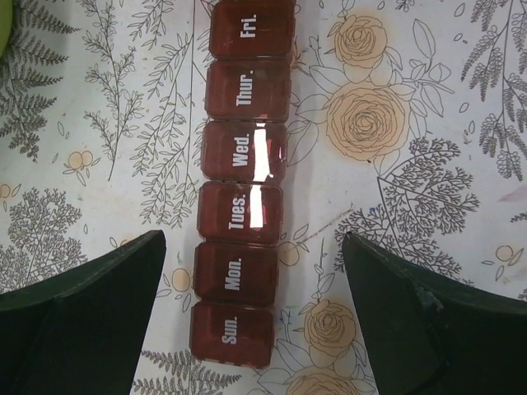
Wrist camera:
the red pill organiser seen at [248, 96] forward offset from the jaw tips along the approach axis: 0.050 m
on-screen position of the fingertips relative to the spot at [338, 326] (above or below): above
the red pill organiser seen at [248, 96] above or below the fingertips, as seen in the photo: above
